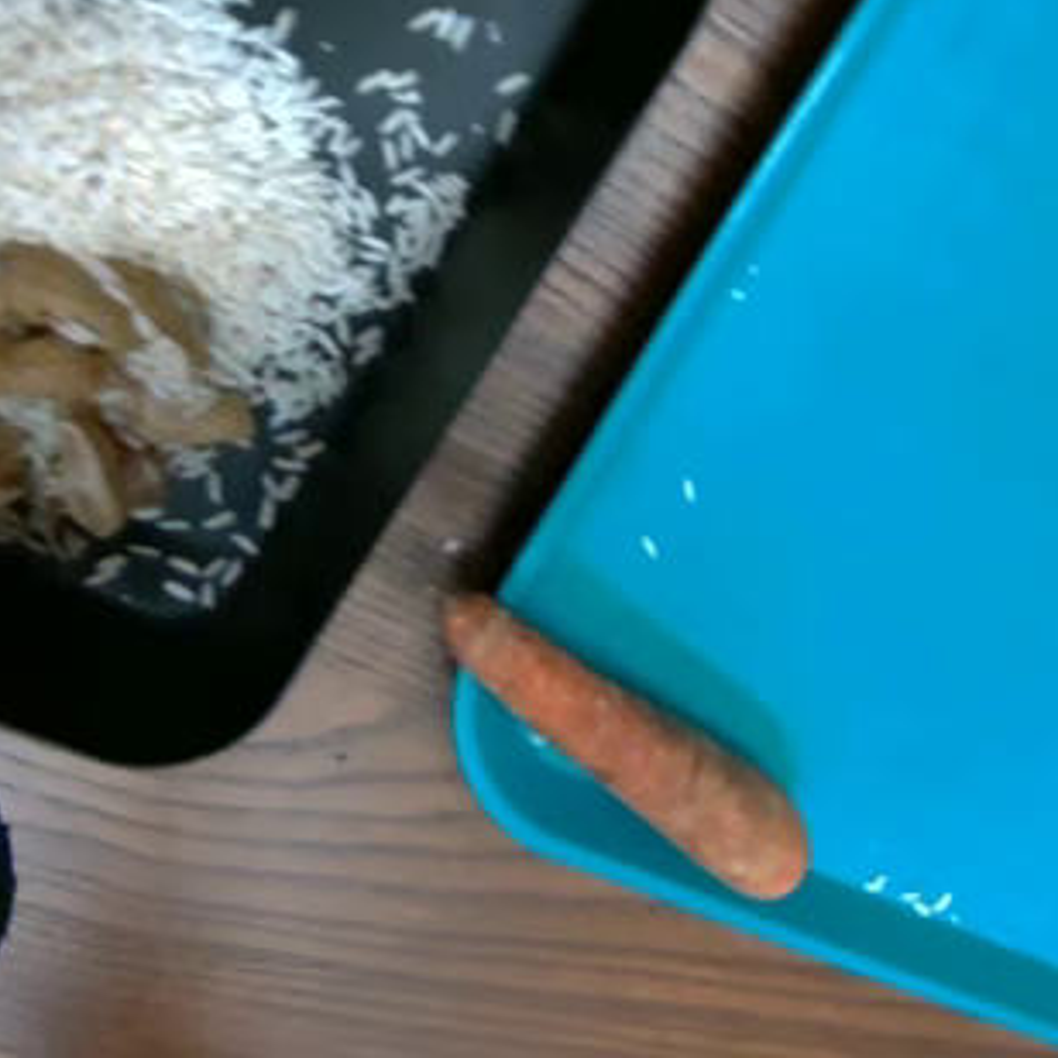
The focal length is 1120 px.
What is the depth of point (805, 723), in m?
0.281
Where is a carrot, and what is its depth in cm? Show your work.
Location: (688, 784)
Edge pixels: (598, 774), (653, 707)
Size in the image = √((653 - 598)² + (774 - 707)²) = 87 px
Actual size ≈ 1.8 cm
Depth = focal length × actual size / size in the image = 1120 × 1.8 / 87 = 23.2 cm
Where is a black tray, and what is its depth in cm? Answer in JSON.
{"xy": [139, 681], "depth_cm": 22.2}
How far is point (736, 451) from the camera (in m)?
0.252
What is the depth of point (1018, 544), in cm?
27.8
